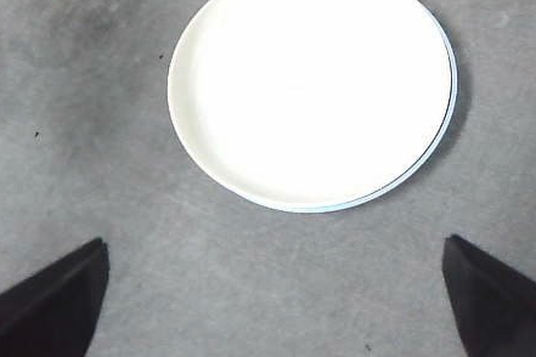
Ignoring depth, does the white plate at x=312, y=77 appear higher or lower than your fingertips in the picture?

Higher

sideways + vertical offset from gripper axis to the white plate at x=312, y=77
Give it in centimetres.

Right 2.9 centimetres; down 4.8 centimetres

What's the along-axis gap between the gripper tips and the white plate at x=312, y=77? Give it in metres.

Approximately 0.304 metres

